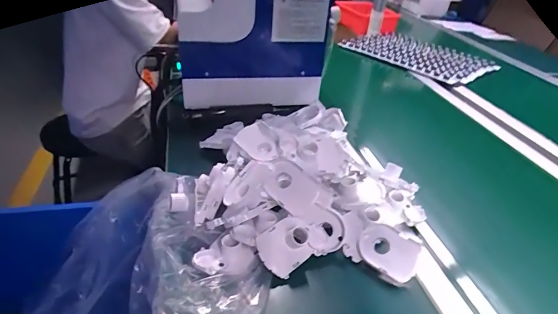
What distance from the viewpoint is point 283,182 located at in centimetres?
54.4

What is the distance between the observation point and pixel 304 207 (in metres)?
0.528

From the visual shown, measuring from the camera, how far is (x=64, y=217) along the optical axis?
0.761m

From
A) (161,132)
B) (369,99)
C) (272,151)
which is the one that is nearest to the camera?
(272,151)

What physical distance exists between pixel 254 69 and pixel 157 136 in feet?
1.151

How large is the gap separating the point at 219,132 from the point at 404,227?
399 mm

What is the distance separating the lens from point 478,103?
3.340 feet

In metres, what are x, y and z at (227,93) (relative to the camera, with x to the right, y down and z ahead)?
(-0.113, -0.140, 0.803)

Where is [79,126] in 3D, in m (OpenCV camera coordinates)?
(-0.603, -0.092, 1.106)

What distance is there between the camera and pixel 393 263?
510mm

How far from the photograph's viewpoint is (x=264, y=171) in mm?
525

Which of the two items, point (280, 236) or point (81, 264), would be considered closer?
point (280, 236)

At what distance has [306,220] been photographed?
1.729ft

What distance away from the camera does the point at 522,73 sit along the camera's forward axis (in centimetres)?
122.3

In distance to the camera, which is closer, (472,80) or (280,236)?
(280,236)

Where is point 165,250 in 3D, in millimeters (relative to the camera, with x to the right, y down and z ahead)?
(-154, 127, 498)

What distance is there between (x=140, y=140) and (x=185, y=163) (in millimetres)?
484

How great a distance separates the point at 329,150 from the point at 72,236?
55.8 centimetres

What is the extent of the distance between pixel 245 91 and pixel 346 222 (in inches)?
15.49

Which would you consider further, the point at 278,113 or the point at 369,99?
the point at 369,99

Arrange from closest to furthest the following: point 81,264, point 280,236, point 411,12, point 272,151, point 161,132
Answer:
point 280,236 → point 272,151 → point 81,264 → point 161,132 → point 411,12

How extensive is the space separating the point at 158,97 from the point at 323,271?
63.2 centimetres

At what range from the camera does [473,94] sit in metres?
1.059
